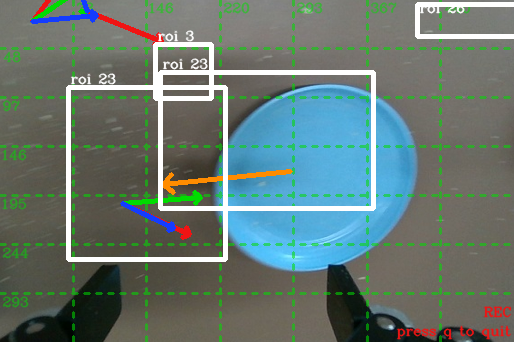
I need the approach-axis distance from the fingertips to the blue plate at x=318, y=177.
7.7 in
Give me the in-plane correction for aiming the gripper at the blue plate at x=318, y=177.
right: 3.2 in, up: 0.2 in
